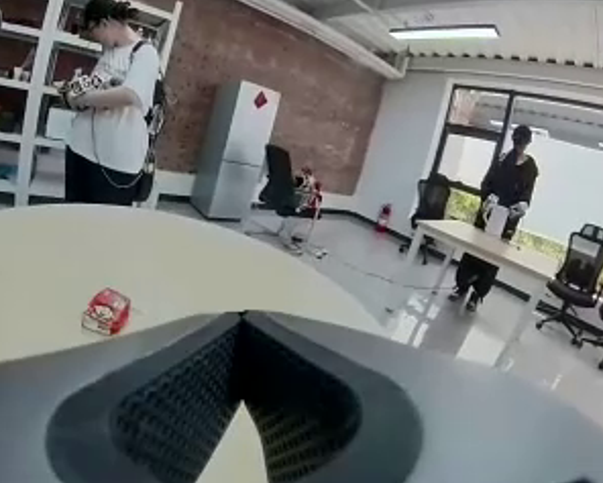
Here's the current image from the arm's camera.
> If I'm looking through this camera, how far away is the point at (451, 296)? Give it in feet. Format: JSON
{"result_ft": 10.8}
> Depth to the point at (5, 143), please. Give it in feet. Format: JSON
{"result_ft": 6.5}
> The point at (477, 251) or the spot located at (106, 310): which one is nearer the camera? Format: JSON
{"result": "spot located at (106, 310)"}
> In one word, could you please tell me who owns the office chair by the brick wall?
Unknown
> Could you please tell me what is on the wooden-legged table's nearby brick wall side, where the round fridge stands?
The fridge is rectangular, not round.
> How far away does the point at (102, 255) sit from the point where this was shot? Give it in feet. Format: JSON
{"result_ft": 2.0}
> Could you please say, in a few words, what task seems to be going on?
Possibly picking up the small red item
